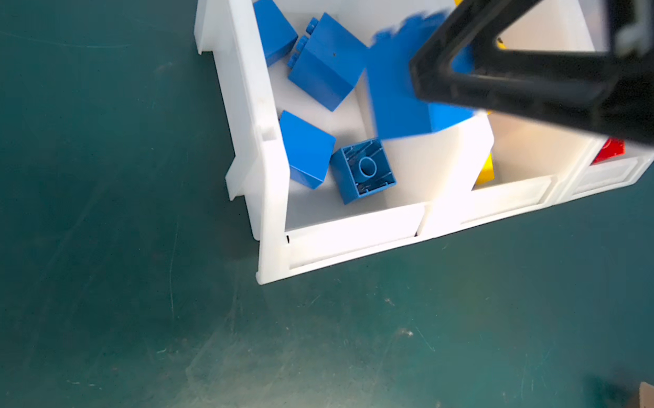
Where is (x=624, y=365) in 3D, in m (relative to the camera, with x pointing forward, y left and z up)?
(0.331, -0.264, -0.135)

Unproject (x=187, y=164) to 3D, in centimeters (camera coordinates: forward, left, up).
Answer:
(20.2, 8.3, 2.1)

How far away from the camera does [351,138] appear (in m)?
0.253

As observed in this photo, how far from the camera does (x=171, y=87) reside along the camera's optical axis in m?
0.208

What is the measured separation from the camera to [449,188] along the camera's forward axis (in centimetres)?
20.0

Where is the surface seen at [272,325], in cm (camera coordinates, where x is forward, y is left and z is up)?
(20.4, 3.3, -6.8)

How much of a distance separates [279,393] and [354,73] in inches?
7.33

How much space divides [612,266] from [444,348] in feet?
0.705

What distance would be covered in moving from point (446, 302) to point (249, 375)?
14.9cm

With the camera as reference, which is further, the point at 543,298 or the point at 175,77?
the point at 543,298

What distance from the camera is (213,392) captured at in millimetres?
183

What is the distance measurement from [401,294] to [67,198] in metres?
0.209

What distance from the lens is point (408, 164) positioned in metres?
0.220

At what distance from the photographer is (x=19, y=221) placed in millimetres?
162

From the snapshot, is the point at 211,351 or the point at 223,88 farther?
the point at 223,88

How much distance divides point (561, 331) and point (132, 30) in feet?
1.250

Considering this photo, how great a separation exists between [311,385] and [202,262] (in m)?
0.094

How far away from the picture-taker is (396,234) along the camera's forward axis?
21.0 cm

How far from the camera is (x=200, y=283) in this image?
19.2cm

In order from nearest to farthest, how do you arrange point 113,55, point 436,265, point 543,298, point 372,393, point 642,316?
point 113,55 → point 372,393 → point 436,265 → point 543,298 → point 642,316

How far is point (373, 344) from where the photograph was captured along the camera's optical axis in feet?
0.753

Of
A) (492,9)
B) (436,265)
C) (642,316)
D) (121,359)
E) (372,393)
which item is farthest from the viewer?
(642,316)
